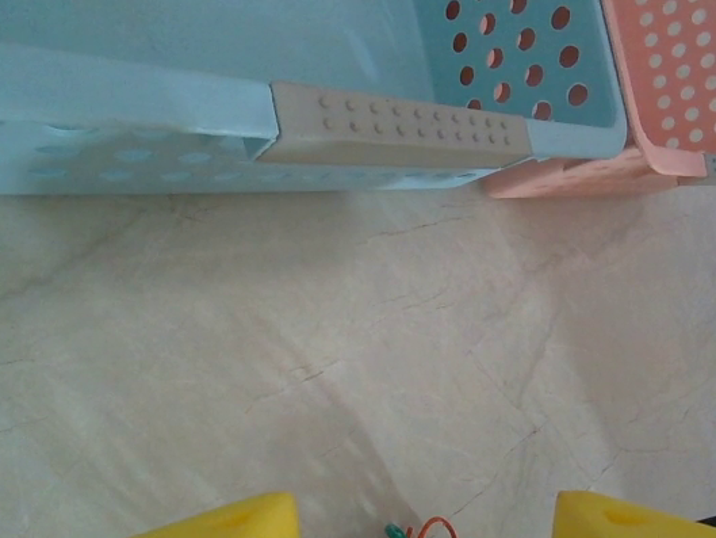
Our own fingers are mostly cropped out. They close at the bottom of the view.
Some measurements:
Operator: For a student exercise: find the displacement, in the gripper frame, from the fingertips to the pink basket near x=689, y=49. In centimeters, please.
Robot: Right 18.0 cm, up 8.0 cm and forward 32.8 cm
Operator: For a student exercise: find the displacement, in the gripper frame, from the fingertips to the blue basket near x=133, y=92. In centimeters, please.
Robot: Left 4.5 cm, up 6.8 cm and forward 2.0 cm
